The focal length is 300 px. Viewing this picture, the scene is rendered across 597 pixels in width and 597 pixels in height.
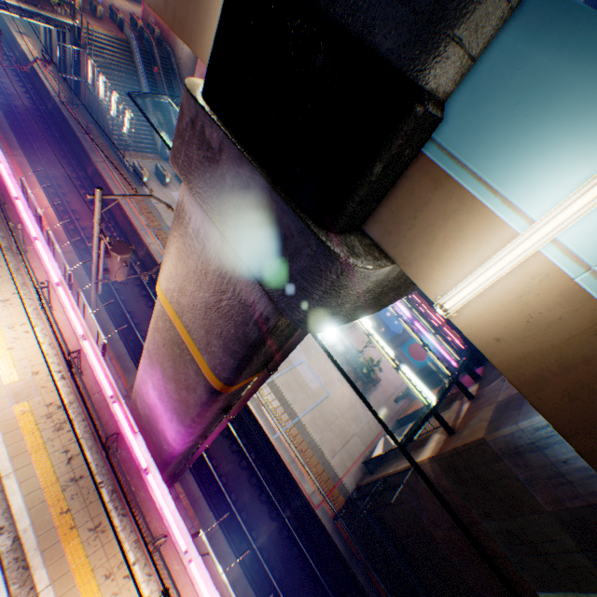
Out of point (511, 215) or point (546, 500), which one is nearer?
point (511, 215)

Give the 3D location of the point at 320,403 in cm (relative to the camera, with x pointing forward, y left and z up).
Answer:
(2064, -152, -726)

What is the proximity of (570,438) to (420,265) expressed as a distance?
232cm

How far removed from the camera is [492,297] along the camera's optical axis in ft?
10.5

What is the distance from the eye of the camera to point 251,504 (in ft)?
52.6

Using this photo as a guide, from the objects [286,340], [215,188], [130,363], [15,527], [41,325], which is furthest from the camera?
[130,363]

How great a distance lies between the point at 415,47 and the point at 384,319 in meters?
26.2

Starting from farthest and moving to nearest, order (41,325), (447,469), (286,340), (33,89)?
(33,89) → (447,469) → (41,325) → (286,340)

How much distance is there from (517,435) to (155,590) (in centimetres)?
1282

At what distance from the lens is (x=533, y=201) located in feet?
9.08

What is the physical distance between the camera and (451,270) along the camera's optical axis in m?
3.41

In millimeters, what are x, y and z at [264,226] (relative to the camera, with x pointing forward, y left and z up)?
(4070, 464, 986)

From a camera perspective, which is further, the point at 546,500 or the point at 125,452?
the point at 546,500

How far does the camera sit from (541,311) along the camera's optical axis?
295 cm

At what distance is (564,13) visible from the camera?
2.37m

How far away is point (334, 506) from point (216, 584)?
932 cm

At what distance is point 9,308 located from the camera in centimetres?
988

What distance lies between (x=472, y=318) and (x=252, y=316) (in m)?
3.13

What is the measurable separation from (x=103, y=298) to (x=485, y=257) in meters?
21.5

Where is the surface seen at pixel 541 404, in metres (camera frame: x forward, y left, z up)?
(3.14, -2.56, -1.11)

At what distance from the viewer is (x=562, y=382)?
298 cm

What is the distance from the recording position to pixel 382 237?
152 inches

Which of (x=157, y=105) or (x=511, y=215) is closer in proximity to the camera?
(x=511, y=215)
